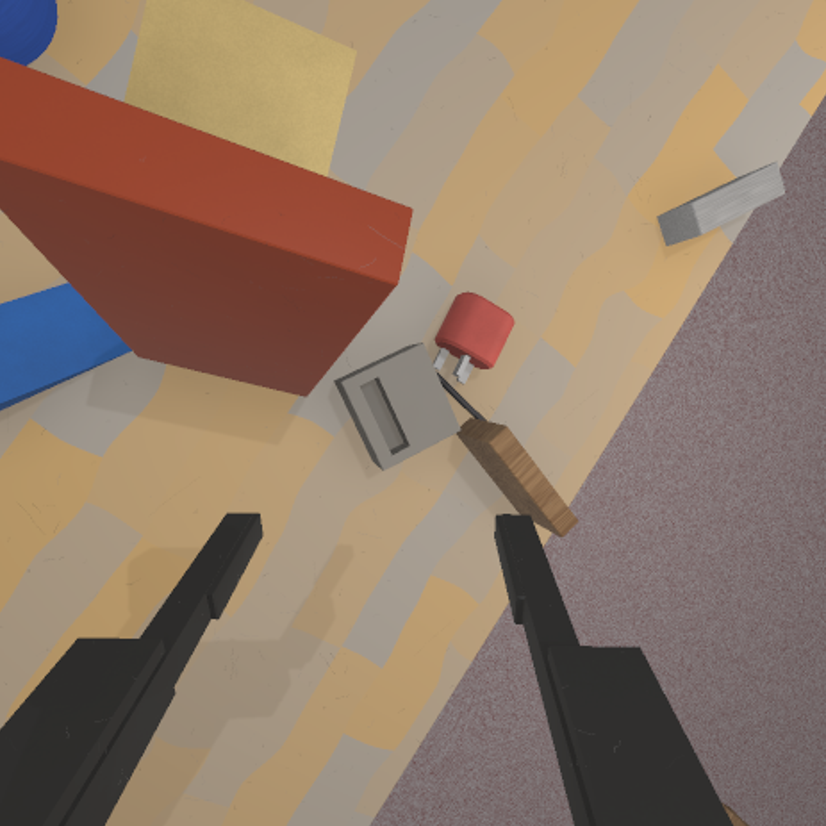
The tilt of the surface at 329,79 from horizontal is 0°.
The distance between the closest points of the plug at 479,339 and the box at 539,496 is 0.028 metres.
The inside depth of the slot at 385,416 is 0.016 metres.
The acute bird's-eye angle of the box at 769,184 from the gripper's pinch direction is 25°.
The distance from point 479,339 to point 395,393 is 0.070 metres.
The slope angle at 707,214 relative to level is 1°.
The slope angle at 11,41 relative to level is 90°.
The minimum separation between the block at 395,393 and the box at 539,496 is 0.010 metres.
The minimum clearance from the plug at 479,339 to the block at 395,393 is 0.008 metres.
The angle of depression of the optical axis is 73°.
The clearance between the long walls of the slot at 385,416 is 0.014 metres.
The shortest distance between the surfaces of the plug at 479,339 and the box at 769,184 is 0.166 metres.
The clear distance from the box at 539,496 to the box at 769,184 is 0.223 metres.
